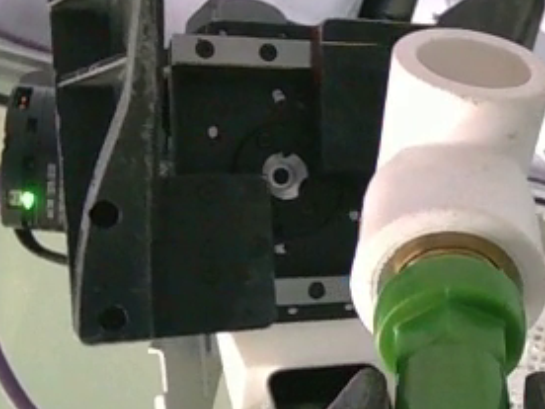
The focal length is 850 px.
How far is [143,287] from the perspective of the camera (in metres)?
0.26

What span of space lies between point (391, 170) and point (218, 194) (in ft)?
0.36

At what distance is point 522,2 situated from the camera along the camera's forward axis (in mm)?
220

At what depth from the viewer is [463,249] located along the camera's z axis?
0.15 m

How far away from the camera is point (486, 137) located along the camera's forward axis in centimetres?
16.8

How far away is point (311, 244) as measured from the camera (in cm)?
29.8

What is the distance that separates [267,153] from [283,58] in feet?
0.10

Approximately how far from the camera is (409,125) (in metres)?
0.18

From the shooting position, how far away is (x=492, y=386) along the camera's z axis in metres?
0.13

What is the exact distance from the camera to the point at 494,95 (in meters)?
0.17

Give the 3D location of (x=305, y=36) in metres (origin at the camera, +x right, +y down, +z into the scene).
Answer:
(0.012, -0.056, 0.296)

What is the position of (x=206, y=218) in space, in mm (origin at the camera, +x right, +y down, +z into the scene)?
(-19, 5, 274)

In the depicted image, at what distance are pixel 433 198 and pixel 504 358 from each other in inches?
1.37

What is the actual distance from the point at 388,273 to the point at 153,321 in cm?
11.6

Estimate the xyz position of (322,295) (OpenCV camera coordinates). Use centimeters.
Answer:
(1.8, 3.1, 29.1)

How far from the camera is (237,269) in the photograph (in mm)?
276
